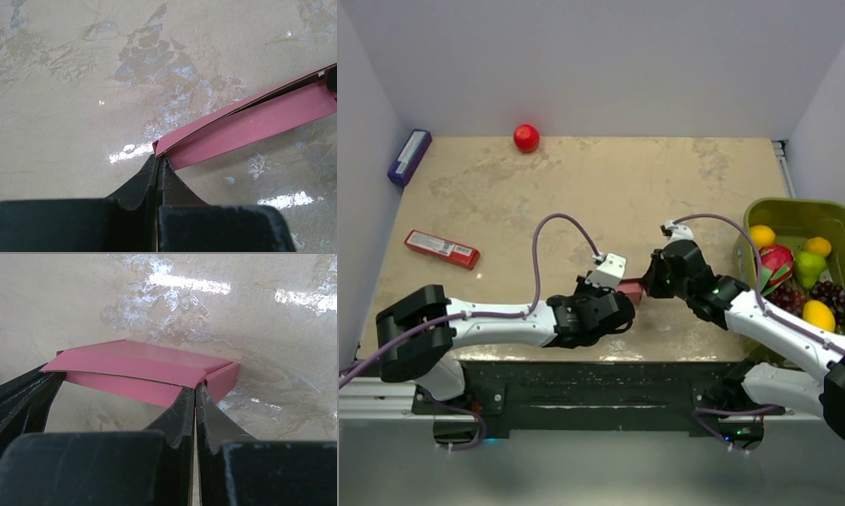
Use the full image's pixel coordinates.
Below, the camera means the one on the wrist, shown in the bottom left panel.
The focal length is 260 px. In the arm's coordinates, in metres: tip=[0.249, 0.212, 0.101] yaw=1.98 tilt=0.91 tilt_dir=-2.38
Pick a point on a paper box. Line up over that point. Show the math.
Paper box: at (141, 365)
Spot straight below the gripper: (219, 381)
Error right in the picture ≈ -0.046 m
Error up in the picture ≈ 0.012 m
Picture right, in the arm's axes = (cos(yaw), sin(yaw)) = (cos(1.98), sin(1.98)) = (-0.398, 0.917)
Picture up, in the arm's axes = (-sin(yaw), cos(yaw)) = (-0.917, -0.398)
Move = error right × picture right + error up × picture up = -0.046 × (-0.398, 0.917) + 0.012 × (-0.917, -0.398) = (0.007, -0.047) m
Target = tip + move = (0.249, 0.212) + (0.007, -0.047) = (0.256, 0.165) m
Length of the move = √(0.007² + (-0.047)²) = 0.048 m
Lined up before the move (within 0.02 m)? 0.048 ≥ 0.02, so no
